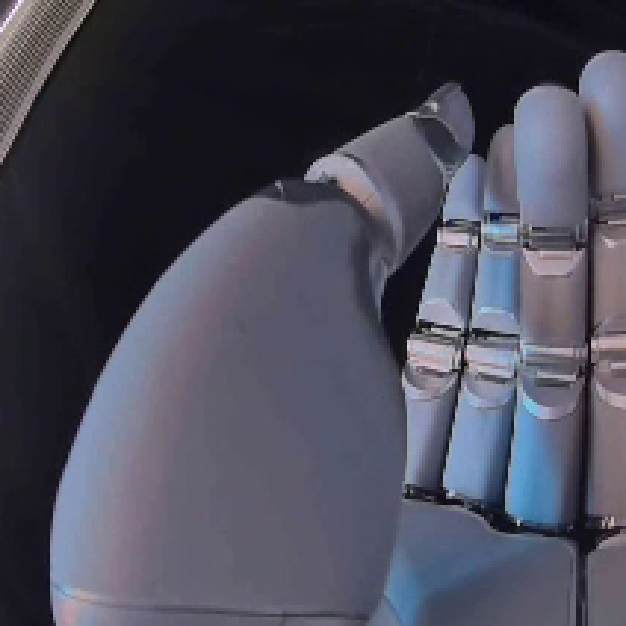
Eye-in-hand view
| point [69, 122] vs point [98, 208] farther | point [69, 122] |
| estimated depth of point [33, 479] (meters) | 0.748 |
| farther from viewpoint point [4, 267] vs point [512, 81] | point [4, 267] |
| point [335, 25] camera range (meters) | 0.804 |
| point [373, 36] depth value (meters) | 0.756 |
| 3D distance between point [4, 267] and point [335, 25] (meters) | 1.038 |
